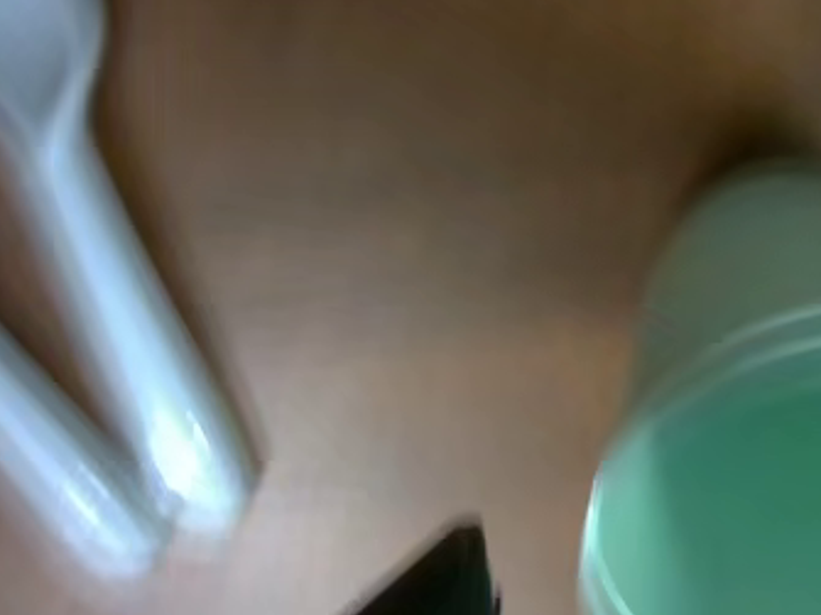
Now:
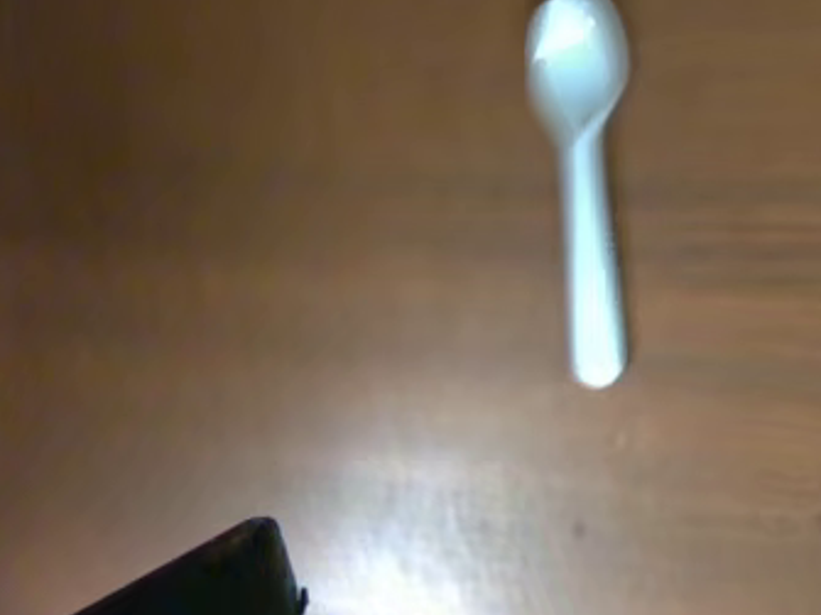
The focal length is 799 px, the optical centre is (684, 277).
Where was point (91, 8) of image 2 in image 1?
out of view
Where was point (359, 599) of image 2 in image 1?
out of view
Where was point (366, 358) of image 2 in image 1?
out of view
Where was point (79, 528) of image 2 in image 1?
out of view
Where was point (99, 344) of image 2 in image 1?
out of view
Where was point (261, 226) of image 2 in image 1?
out of view
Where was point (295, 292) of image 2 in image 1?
out of view
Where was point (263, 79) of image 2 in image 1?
out of view
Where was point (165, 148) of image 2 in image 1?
out of view
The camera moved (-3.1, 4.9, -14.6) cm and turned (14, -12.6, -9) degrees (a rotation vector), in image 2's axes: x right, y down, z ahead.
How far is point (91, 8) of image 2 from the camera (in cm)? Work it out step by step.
Same point in image 1: out of view, so can't triangulate
Depth by eye: about 36.7 cm
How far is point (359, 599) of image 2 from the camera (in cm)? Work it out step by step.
Same point in image 1: out of view, so can't triangulate
Depth by eye: about 40.4 cm
